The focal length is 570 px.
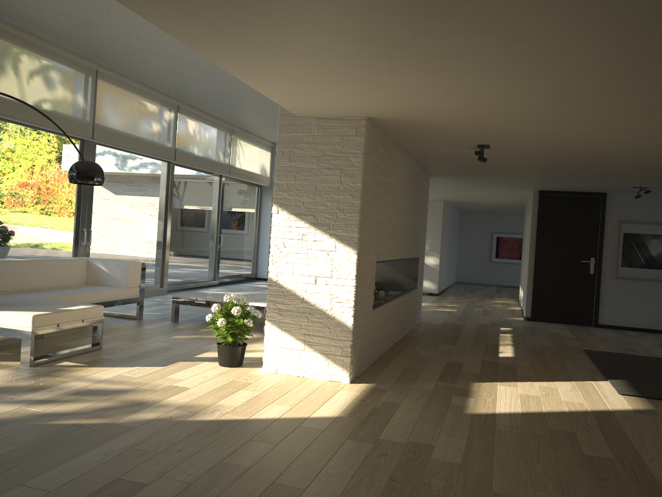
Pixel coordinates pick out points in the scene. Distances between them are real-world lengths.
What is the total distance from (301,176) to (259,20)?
6.40 feet

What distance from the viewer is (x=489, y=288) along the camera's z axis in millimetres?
14843

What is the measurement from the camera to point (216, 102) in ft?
29.5

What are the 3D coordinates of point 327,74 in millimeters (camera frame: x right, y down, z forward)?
(-20, -917, 3163)

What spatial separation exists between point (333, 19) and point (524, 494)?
7.15 ft

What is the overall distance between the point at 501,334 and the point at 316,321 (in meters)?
3.56

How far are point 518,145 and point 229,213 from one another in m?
7.46

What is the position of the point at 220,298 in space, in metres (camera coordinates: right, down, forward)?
(-1.23, 0.63, 6.40)

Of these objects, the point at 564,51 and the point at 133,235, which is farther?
the point at 133,235

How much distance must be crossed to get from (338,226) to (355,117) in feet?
2.65

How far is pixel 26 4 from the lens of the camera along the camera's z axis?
5.37 metres

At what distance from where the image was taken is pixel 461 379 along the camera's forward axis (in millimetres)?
4550

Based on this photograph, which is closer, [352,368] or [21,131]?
[352,368]

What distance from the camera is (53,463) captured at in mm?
2497

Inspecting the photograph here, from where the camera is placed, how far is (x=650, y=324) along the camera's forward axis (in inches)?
319

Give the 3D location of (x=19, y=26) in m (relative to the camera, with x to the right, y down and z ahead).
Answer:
(-3.27, -2.24, 6.01)

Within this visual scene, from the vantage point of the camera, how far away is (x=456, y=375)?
4699 millimetres

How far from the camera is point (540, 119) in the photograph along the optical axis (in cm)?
391

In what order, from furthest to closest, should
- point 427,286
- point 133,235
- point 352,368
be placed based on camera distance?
point 427,286 → point 133,235 → point 352,368

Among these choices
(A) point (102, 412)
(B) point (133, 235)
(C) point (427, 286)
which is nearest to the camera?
(A) point (102, 412)

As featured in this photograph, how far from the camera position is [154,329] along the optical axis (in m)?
5.91

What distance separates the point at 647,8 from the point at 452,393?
283 cm
